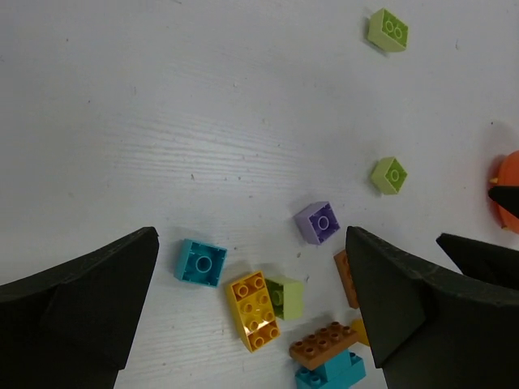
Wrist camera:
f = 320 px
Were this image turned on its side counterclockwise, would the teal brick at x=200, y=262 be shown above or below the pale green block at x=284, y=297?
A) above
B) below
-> B
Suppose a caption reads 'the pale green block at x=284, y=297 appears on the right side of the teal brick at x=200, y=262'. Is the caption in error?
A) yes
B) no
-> B
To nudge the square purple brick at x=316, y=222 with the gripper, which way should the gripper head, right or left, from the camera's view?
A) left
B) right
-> B
